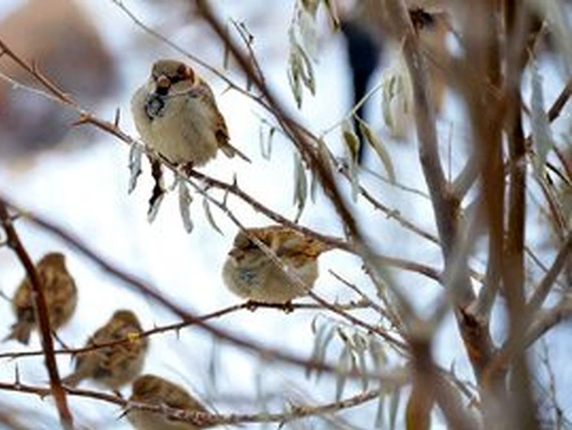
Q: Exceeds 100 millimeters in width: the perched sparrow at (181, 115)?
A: no
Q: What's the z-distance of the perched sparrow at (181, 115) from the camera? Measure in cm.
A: 204.2 centimeters
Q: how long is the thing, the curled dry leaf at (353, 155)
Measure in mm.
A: 56 millimeters
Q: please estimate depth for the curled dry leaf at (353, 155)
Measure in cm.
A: 141.3 centimeters
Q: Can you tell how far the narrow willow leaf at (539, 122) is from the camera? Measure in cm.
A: 123.6 centimeters
